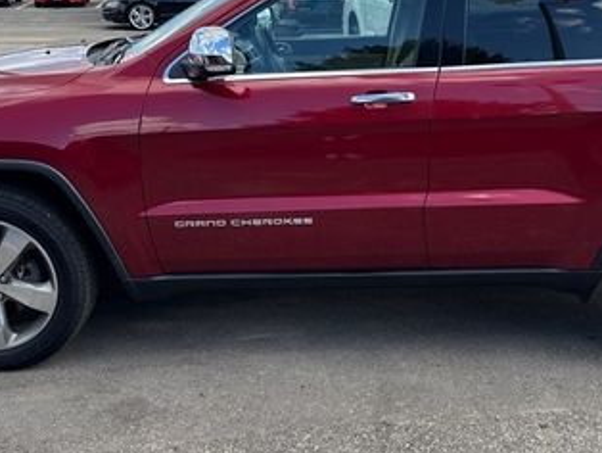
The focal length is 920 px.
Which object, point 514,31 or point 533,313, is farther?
point 533,313

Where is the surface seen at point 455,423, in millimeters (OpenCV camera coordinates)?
(580, 735, 3458)

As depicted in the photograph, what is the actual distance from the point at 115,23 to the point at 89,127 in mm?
21289

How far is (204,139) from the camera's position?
359cm

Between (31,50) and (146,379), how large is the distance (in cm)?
196

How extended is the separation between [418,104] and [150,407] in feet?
5.16

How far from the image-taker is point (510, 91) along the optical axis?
11.6 ft

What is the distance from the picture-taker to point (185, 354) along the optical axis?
4119 mm

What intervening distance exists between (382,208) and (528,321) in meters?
1.21

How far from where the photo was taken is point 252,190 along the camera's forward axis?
365 centimetres

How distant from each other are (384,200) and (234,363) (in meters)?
0.99

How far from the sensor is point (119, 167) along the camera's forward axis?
3636 mm

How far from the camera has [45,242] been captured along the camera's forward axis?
3751mm

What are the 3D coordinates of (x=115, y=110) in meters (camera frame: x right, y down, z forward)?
(-0.72, -0.45, 3.60)

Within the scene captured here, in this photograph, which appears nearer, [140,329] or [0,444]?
[0,444]

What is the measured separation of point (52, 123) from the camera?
3.61 metres

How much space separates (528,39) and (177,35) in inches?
55.5

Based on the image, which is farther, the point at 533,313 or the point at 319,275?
the point at 533,313

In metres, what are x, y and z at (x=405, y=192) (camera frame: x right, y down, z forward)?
(0.42, -0.13, 3.65)

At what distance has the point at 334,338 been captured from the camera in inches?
167

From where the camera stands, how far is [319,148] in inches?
141
